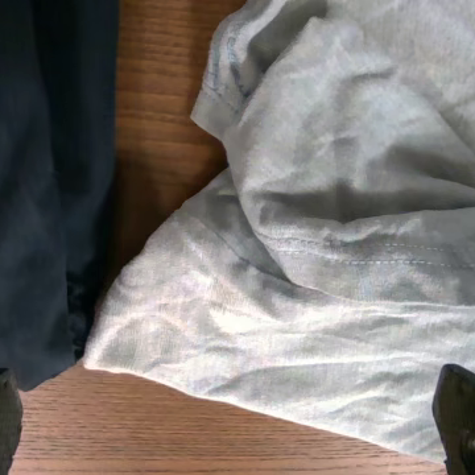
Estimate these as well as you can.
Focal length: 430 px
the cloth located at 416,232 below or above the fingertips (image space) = above
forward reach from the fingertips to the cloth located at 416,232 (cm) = 7.1
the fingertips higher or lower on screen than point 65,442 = higher
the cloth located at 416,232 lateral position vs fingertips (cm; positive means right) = 6.9
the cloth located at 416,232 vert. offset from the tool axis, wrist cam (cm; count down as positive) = -0.5
